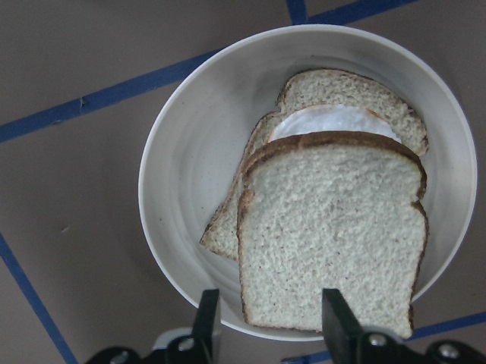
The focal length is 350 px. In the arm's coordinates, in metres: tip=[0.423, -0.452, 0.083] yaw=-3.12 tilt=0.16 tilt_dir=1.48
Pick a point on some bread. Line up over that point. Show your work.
Bread: pixel (331, 216)
Where the gripper would land: (266, 255)
Gap right in the image ≈ 0.035 m
Gap up in the image ≈ 0.028 m
Image right, in the arm's axes = (cos(yaw), sin(yaw)) = (cos(-3.12), sin(-3.12)) = (-1.000, -0.022)
Image up, in the arm's axes = (-sin(yaw), cos(yaw)) = (0.022, -1.000)
Move = gap right * image right + gap up * image up = 0.035 * (-1.000, -0.022) + 0.028 * (0.022, -1.000) = (-0.034, -0.029) m
Target = tip + move = (0.423, -0.452) + (-0.034, -0.029) = (0.389, -0.481) m
Length of the move = sqrt((-0.034)^2 + (-0.029)^2) = 0.045 m
Lined up already (within 0.02 m)? 0.045 >= 0.02, so no
